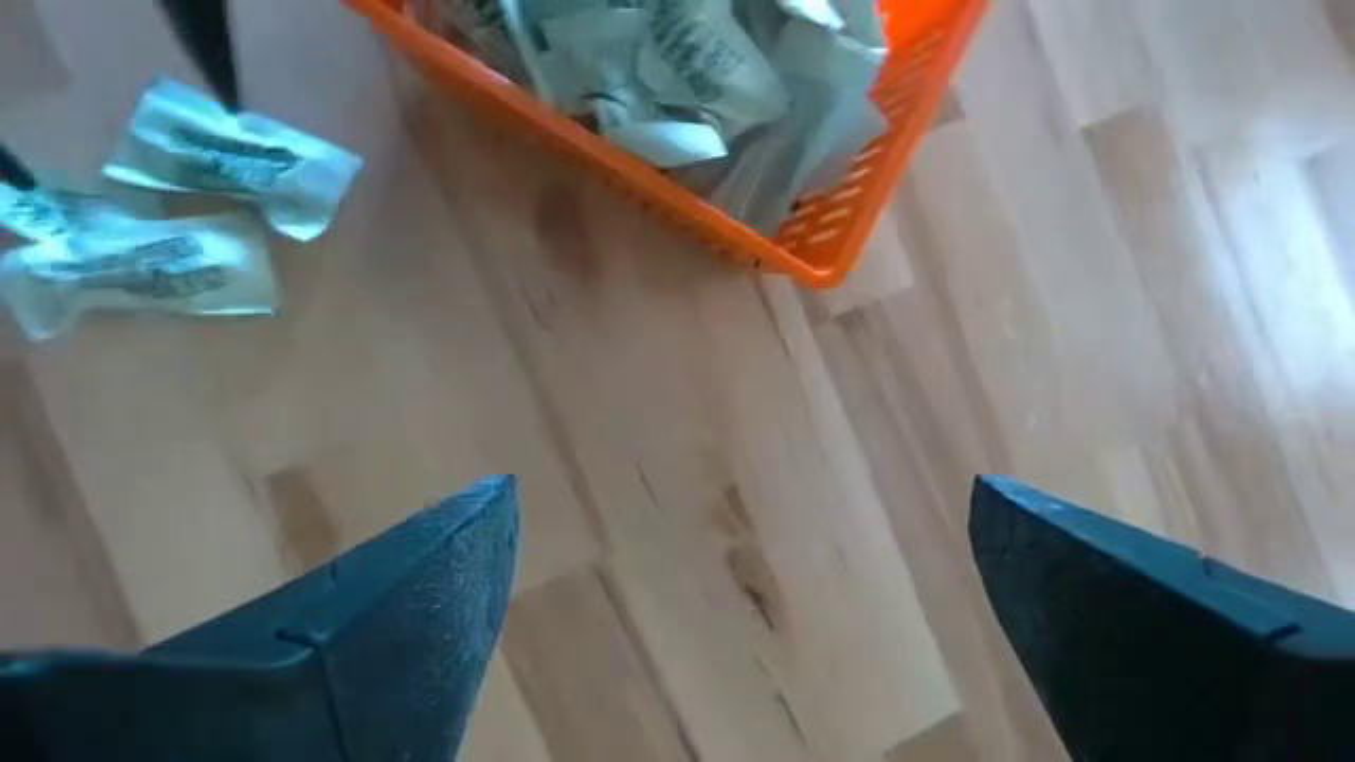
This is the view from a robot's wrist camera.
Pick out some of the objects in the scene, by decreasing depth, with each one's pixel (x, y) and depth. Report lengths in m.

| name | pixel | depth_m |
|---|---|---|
| white plastic packet | [178, 138] | 0.200 |
| white plastic packet | [208, 265] | 0.194 |
| white plastic packet | [43, 214] | 0.189 |
| white plastic packet | [828, 77] | 0.179 |
| white plastic packet | [695, 56] | 0.177 |
| white plastic packet | [591, 53] | 0.175 |
| white plastic packet | [557, 51] | 0.174 |

